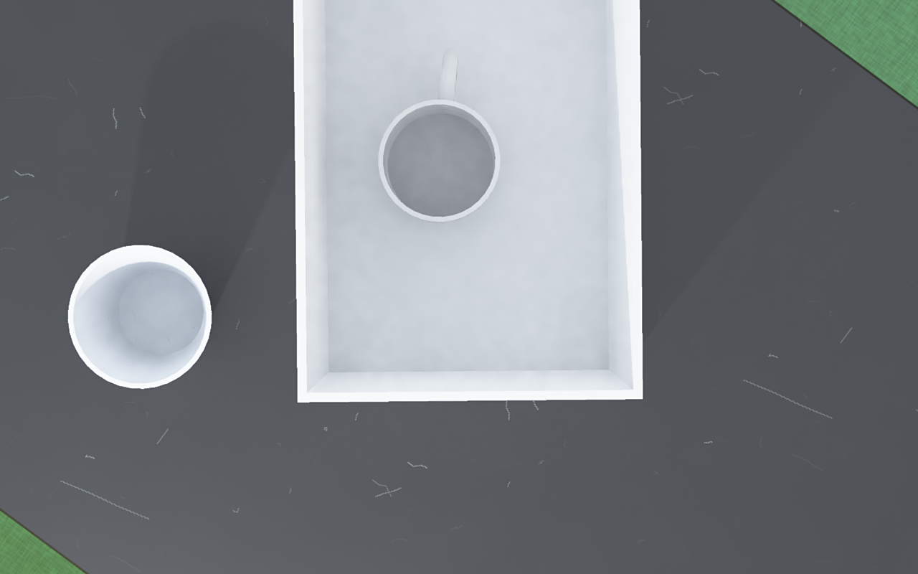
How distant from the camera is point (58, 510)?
1.524 meters

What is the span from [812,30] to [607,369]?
26.7 cm

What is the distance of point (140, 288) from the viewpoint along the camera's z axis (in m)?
1.517

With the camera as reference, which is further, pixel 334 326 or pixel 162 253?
pixel 334 326

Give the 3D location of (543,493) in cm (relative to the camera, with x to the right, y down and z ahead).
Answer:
(5.8, 14.0, 152.3)

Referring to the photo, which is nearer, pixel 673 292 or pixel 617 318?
pixel 617 318

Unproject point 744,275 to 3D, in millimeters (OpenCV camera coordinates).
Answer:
(193, -8, 1521)

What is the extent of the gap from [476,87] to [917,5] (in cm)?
99.2

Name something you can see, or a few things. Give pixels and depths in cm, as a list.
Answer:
- cup (140, 316): 151.8 cm

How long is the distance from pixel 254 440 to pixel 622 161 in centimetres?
33.4

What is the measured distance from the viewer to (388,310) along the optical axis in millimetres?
1518

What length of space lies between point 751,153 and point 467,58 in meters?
0.202

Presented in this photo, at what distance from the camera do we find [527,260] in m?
1.518

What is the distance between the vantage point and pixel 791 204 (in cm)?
152.0

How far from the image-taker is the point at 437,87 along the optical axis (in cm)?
151.6

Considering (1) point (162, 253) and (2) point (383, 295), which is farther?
(2) point (383, 295)

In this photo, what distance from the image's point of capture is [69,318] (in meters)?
1.416

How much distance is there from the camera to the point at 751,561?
1524 mm
